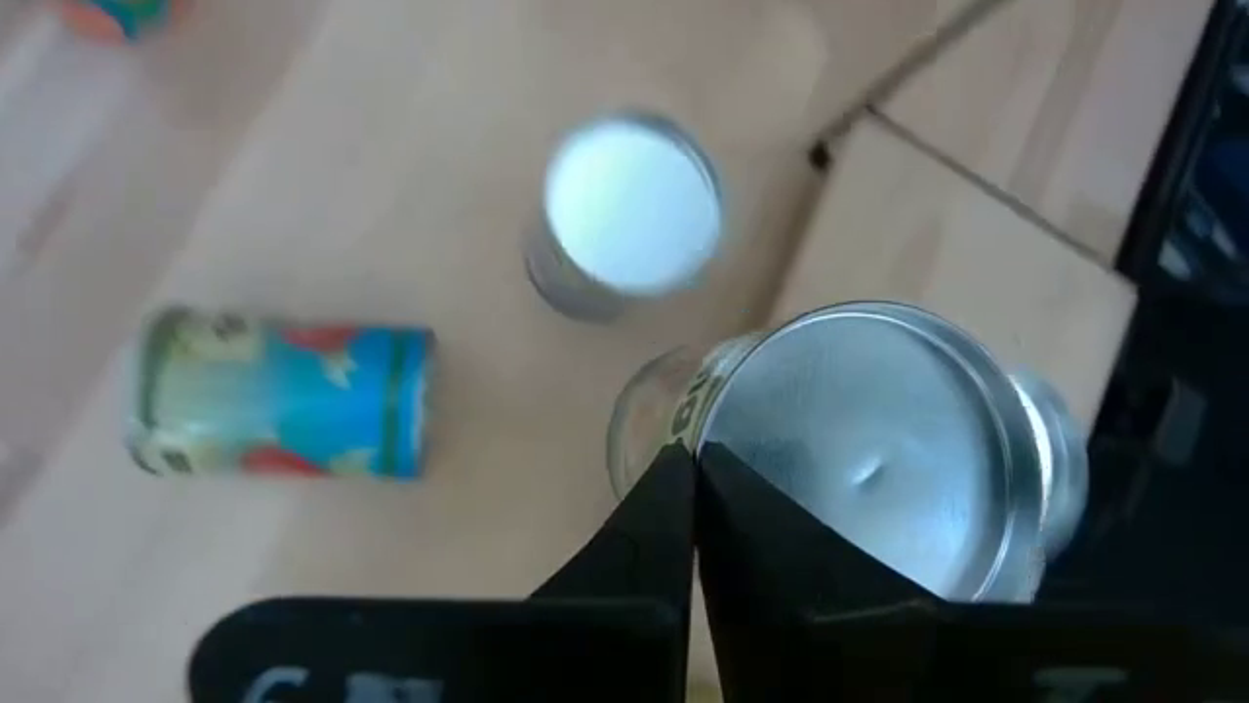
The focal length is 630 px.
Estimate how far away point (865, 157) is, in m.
0.31
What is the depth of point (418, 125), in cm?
30.3
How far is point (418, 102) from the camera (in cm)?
30.3
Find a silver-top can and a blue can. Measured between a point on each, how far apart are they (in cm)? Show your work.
Silver-top can: at (621, 243), depth ≈ 22.9 cm
Blue can: at (270, 397), depth ≈ 22.7 cm
Difference in the image plane ≈ 13.8 cm
Depth difference = 22.9 - 22.7 = 0.2 cm
Straight-line distance = √(difference in the image plane² + depth difference²) = √(13.8² + 0.2²) = 13.8 cm
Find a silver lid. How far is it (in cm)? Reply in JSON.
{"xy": [869, 409], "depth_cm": 12.2}
